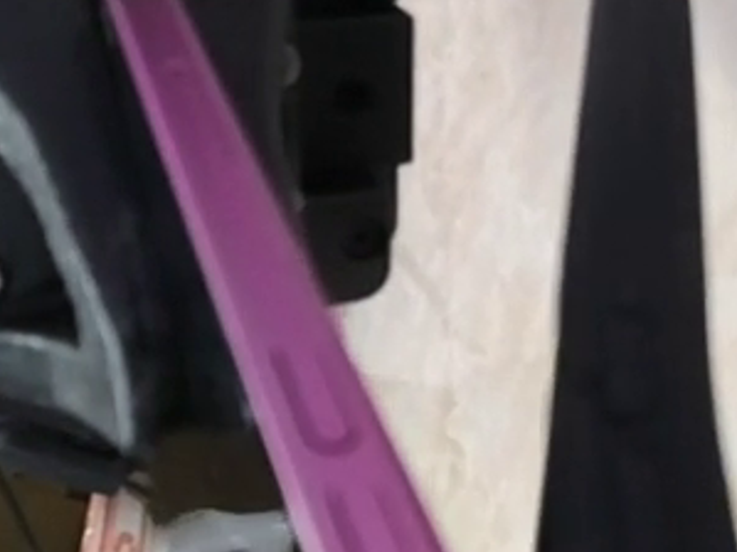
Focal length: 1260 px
In three-dimensional space, how far apart are the surface at (80, 154) and the surface at (373, 306)?
353 mm.
In three-dimensional space, how far apart are the surface at (624, 82) and the surface at (117, 208)?
51 mm.
In three-dimensional space, how far apart are the surface at (52, 13) and the surface at (479, 104)?
264 mm.
What depth does the camera see the surface at (373, 306) at?
481 mm.
What's the distance to the surface at (624, 82) from the camera position?
111 mm.
From where this photo was taken, how far away is the surface at (52, 13)?
147 mm.
Is the surface at (80, 154) more in the foreground than the surface at (479, 104)? Yes or no?
Yes.
Work out how far the surface at (674, 181) is from the camera's viewpoint.
98 mm.
